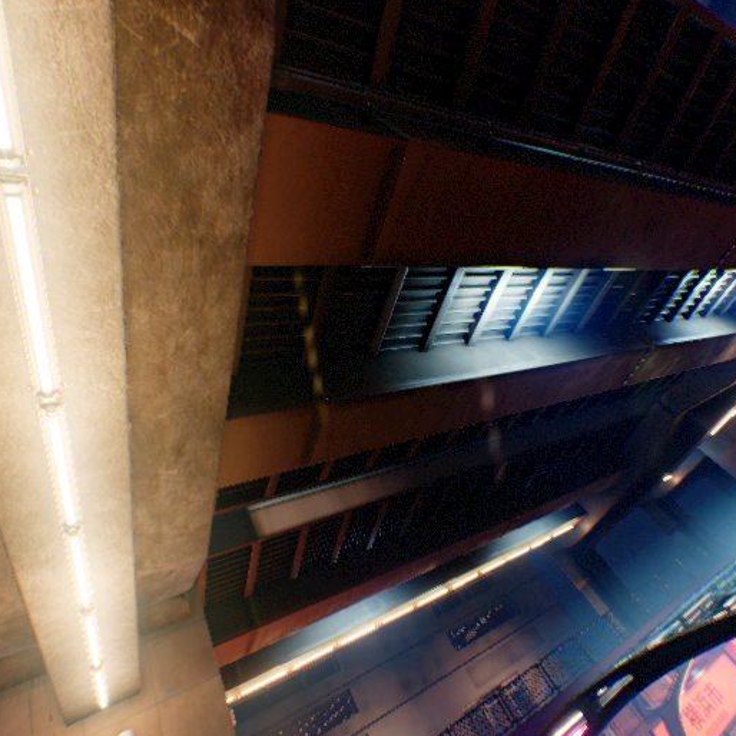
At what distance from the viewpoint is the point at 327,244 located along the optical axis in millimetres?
7250

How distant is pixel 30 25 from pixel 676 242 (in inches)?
579

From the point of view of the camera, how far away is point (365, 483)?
18.4 metres

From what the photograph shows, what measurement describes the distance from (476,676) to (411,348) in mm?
37375

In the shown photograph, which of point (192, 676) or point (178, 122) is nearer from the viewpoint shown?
point (178, 122)

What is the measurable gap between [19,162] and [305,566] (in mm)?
17941

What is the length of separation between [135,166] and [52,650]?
867 centimetres

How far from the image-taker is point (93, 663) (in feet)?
30.7

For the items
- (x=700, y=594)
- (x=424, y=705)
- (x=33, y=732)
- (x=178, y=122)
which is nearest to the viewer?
(x=178, y=122)

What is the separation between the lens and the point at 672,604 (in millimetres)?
22937

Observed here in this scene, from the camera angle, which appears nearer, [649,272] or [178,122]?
[178,122]

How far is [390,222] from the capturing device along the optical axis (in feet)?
24.8

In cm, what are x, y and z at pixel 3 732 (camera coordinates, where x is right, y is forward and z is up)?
(-795, 1045, -796)

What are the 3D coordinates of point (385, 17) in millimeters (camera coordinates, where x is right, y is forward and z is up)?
(275, 6720, 5201)

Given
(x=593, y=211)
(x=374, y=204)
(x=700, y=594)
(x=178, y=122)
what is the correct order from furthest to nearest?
(x=700, y=594) > (x=593, y=211) > (x=374, y=204) > (x=178, y=122)

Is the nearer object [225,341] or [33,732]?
[225,341]

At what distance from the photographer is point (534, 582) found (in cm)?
4611

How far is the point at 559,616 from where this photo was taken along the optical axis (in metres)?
43.9

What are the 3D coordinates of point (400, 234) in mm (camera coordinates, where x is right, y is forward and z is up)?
(564, 7801, 2302)

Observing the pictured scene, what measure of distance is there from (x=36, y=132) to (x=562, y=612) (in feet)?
173

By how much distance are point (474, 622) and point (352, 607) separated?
24.2m

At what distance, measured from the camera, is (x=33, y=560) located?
22.0ft

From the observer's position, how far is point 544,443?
2345 centimetres
